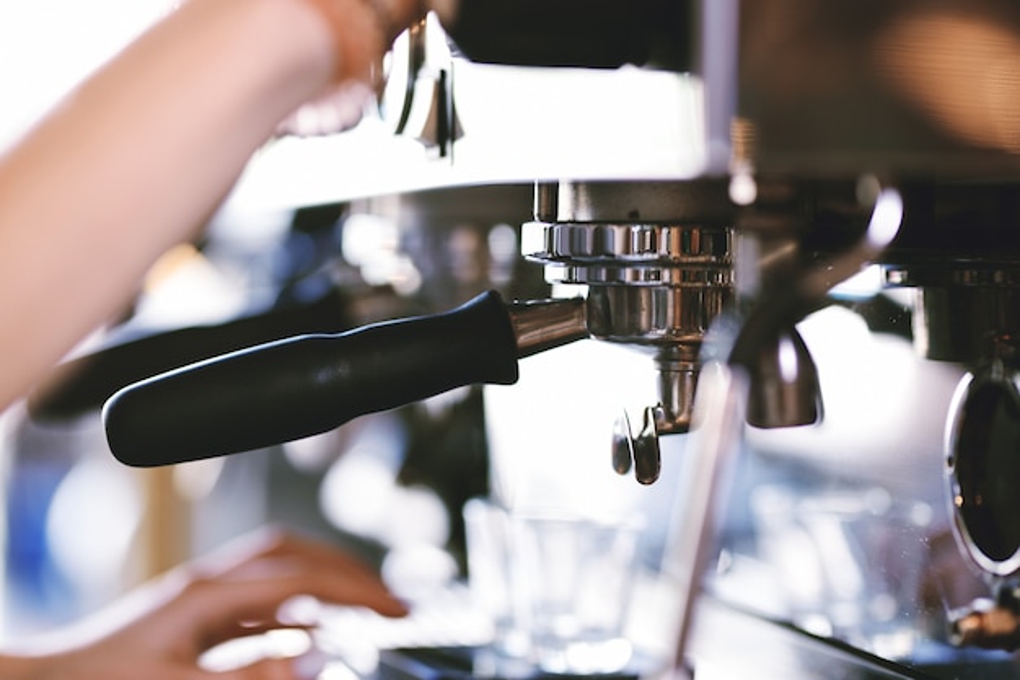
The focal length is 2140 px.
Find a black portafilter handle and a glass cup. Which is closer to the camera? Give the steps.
Black portafilter handle: at (328, 380), depth ≈ 66.3 cm
Glass cup: at (574, 591), depth ≈ 98.9 cm
Comparison: 66.3 < 98.9
Closer: black portafilter handle
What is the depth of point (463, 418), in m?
1.239
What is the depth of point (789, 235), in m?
0.732
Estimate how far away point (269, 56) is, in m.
0.594
